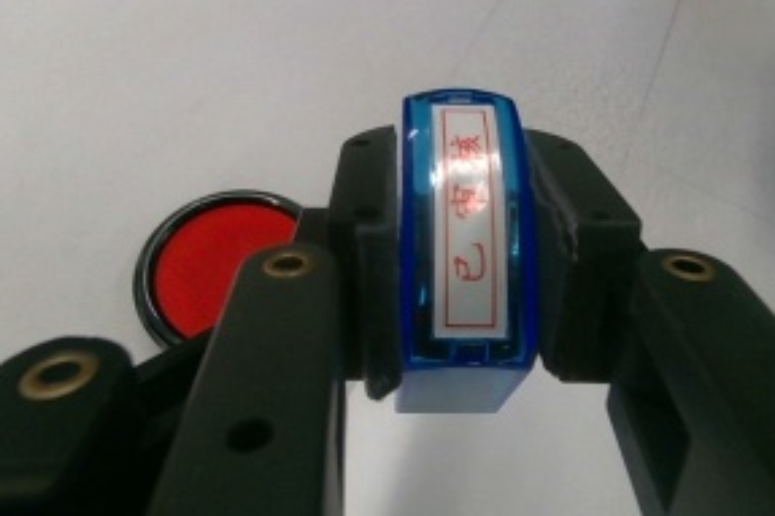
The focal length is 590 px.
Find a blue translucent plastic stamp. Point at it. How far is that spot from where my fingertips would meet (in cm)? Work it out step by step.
Where the fingertips would meet: at (441, 209), depth ~ 10.8 cm
Blue translucent plastic stamp: at (468, 328), depth ~ 9.5 cm
Forward = object depth - fingertip depth = 9.5 - 10.8 = -1.3 cm
Right of the fingertips ~ 0.4 cm
Down from the fingertips ~ 2.0 cm
Distance = sqrt(forward**2 + right**2 + down**2) = sqrt((-1.3)**2 + 0.4**2 + 2.0**2) = 2.4 cm
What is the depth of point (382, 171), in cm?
9.7
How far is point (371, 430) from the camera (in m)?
0.192
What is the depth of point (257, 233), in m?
0.210
